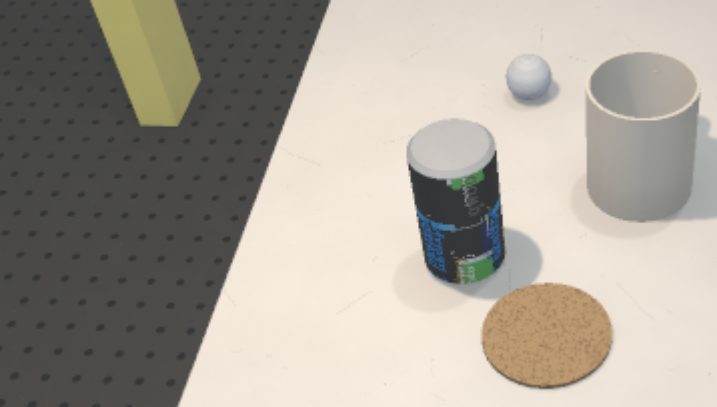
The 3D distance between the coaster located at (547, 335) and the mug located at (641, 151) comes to 6.4 inches.
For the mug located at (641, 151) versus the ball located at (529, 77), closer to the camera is the mug.
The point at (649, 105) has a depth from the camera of 34.6 inches.
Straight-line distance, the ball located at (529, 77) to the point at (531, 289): 9.2 inches.
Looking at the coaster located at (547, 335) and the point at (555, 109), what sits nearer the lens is the coaster located at (547, 335).
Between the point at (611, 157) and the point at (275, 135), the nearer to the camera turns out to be the point at (611, 157).
